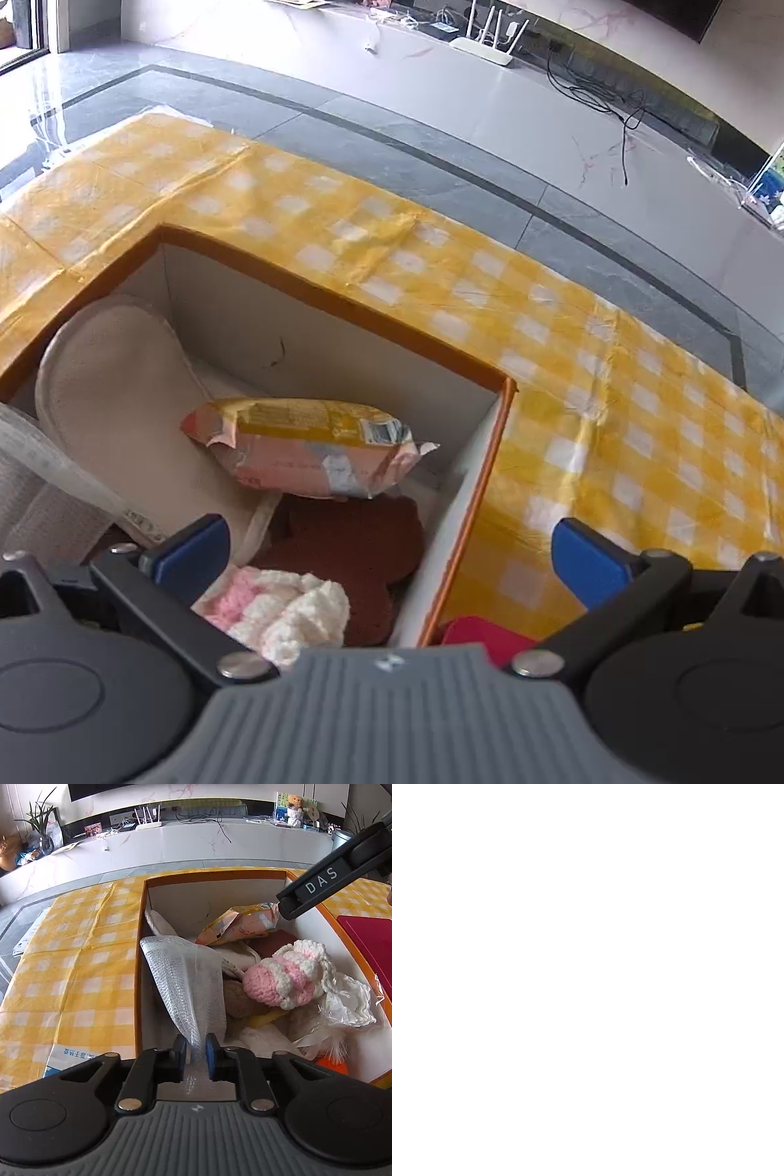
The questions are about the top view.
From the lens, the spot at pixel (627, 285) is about 1.273 metres away.
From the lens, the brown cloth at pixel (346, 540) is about 0.248 metres away.
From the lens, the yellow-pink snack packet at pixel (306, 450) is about 0.228 metres away.
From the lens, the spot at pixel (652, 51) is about 1.190 metres away.
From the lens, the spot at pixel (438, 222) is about 0.495 metres away.
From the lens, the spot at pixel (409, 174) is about 1.307 metres away.
